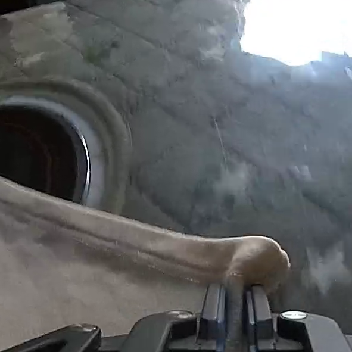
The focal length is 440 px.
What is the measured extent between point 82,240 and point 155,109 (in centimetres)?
12.9

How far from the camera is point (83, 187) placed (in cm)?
25.3

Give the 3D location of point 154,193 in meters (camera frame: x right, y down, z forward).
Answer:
(-0.012, 0.010, 0.237)

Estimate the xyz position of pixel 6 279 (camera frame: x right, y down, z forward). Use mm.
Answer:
(-80, 47, 190)

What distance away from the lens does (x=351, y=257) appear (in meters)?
0.182

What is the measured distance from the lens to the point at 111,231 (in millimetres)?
188

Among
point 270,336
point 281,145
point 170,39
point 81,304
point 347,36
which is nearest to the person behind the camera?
point 270,336

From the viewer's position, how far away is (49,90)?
348mm

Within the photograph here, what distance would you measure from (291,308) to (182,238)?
0.168ft

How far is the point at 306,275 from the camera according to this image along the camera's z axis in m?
0.181

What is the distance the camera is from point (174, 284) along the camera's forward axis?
16.5 cm

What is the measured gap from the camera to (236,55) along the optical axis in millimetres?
331

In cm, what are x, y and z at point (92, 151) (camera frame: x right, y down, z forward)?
(-5.3, -1.5, 27.6)

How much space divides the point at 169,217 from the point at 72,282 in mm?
63

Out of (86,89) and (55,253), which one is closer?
(55,253)

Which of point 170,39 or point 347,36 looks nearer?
point 347,36

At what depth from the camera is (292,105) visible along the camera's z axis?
27.0cm

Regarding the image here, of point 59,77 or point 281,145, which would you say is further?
point 59,77

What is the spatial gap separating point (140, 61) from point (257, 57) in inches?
3.73

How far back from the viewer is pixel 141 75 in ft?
1.092

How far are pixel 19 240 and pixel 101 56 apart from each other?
8.41 inches

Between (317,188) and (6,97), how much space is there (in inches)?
10.71

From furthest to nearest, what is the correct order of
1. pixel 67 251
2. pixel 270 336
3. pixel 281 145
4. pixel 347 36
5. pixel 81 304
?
1. pixel 347 36
2. pixel 281 145
3. pixel 67 251
4. pixel 81 304
5. pixel 270 336
